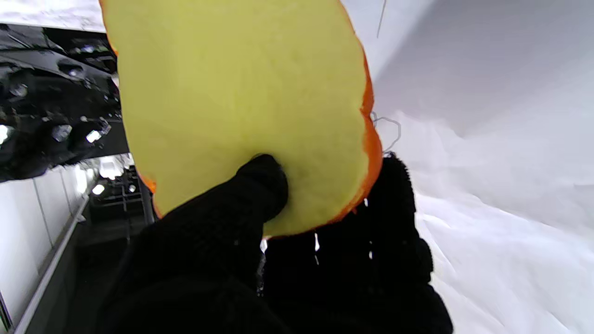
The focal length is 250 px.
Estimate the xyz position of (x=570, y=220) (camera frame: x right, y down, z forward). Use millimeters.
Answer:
(442, 67, 392)

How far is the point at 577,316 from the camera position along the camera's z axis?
389 millimetres

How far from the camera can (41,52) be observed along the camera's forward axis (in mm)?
1006

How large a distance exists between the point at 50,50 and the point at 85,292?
543.2 centimetres

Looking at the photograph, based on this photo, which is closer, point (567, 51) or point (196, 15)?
point (196, 15)

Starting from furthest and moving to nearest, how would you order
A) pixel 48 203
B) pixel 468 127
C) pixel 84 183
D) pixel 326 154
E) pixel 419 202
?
1. pixel 84 183
2. pixel 48 203
3. pixel 419 202
4. pixel 468 127
5. pixel 326 154

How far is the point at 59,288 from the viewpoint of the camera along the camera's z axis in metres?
4.33

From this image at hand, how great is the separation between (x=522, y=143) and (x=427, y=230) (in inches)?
10.24

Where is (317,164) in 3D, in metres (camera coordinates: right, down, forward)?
(0.011, -0.005, 0.106)

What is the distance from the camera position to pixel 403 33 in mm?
684

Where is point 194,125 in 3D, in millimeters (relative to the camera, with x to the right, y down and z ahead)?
(-44, -24, 116)

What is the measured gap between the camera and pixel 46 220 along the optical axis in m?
4.56

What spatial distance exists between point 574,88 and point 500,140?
121 mm

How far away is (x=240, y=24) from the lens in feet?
0.36

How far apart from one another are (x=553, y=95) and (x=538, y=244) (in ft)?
0.82

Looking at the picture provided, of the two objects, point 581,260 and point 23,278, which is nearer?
point 581,260

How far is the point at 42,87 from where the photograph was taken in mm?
2653

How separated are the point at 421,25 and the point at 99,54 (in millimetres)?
1361

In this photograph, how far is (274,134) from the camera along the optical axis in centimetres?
11.0

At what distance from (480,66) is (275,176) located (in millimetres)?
602

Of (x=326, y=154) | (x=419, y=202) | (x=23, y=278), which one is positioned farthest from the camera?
(x=23, y=278)

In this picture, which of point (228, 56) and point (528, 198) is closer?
point (228, 56)

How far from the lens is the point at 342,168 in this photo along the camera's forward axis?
103 millimetres
